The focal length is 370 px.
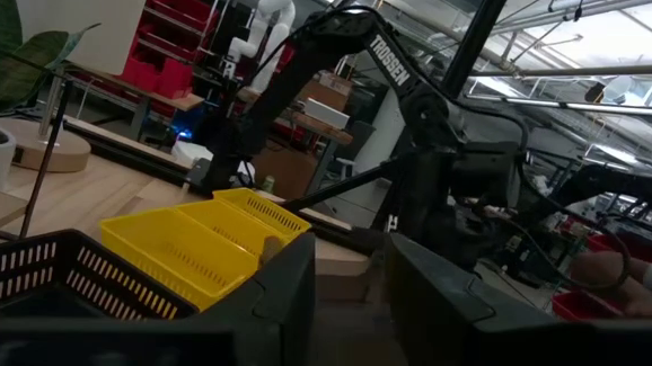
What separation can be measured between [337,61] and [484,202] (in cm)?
32.7

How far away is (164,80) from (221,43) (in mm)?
1543

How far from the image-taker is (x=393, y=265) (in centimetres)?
9.5

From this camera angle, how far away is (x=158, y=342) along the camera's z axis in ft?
0.11

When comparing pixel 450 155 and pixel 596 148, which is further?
pixel 596 148

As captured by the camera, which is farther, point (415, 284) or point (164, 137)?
point (164, 137)

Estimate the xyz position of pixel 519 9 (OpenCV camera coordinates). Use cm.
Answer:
(181.6, -163.1, 344.7)

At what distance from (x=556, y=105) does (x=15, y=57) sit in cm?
496.0

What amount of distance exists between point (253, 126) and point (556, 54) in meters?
4.44

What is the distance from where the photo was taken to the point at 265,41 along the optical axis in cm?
229.4

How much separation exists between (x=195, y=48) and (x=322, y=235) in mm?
3116

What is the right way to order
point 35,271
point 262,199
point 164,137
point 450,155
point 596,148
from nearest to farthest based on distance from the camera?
point 35,271 < point 450,155 < point 262,199 < point 164,137 < point 596,148

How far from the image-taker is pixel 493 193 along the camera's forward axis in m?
0.42

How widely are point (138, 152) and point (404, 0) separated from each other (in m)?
3.90

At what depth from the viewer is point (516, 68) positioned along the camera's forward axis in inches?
166.21

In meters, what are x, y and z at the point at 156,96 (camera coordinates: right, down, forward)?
(-0.971, -0.496, 2.070)

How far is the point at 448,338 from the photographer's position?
6.7cm

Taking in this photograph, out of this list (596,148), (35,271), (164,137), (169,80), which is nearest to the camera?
(35,271)

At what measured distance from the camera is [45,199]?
1.572 ft

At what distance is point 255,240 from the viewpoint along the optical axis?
553 mm

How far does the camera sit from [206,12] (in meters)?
3.44

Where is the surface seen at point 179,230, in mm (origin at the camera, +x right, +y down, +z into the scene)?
(-187, 61, 462)
